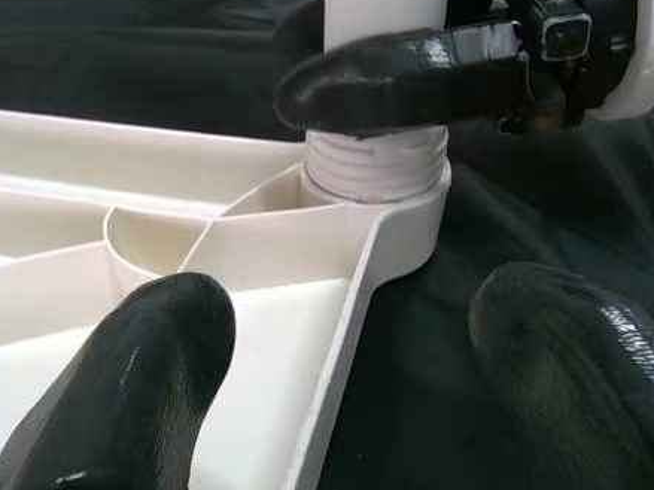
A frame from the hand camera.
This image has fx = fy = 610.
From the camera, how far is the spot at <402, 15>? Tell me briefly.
Somewhere near 170 millimeters.
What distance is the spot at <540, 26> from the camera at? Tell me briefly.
The depth is 162 millimeters.
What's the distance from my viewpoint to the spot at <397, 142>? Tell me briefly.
Roughly 190 millimeters from the viewpoint.
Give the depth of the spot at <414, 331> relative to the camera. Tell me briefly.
I'd say 222 millimeters.
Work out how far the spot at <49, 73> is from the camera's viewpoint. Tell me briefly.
I'd estimate 358 millimeters.
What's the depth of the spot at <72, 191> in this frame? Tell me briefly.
233 millimeters, roughly.
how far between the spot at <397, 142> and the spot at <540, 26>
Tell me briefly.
Somewhere around 51 millimeters.
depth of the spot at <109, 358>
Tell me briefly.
About 68 millimeters from the camera.
